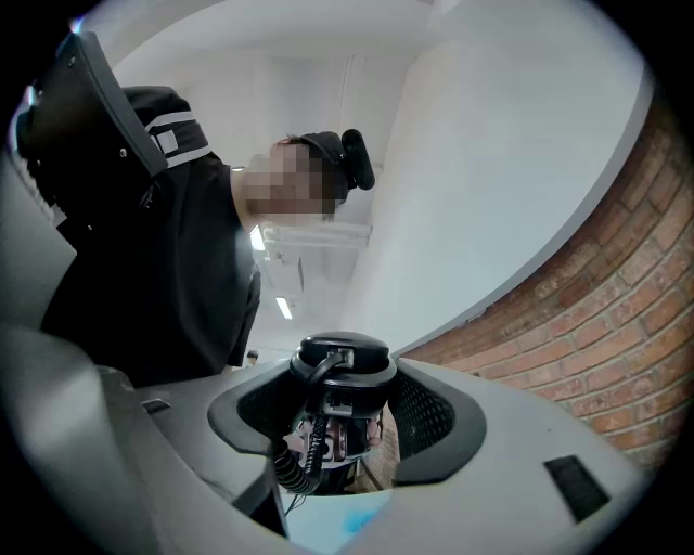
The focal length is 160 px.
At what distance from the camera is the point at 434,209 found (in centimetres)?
69.8

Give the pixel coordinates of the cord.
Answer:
(291,465)

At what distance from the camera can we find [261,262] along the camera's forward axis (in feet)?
7.853

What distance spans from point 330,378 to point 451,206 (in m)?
0.744

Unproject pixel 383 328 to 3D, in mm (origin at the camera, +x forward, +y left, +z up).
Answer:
(1259, -284, -413)

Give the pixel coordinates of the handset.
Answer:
[341,362]

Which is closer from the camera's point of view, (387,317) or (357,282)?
(387,317)

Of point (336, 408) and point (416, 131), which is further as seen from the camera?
point (416, 131)

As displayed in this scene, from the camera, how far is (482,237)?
429 millimetres

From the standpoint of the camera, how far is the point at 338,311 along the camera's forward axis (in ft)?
13.974

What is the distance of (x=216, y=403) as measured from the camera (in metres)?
0.045

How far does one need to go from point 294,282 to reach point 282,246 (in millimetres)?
847

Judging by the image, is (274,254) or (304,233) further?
(274,254)

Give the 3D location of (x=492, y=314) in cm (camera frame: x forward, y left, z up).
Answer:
(48.2, -53.7, -13.9)

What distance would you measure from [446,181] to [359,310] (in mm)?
1807

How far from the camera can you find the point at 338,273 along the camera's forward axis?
3.046 m

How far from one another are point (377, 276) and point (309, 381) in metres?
1.475

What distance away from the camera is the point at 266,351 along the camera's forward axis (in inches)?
151.89

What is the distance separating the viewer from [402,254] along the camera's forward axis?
103.3 cm
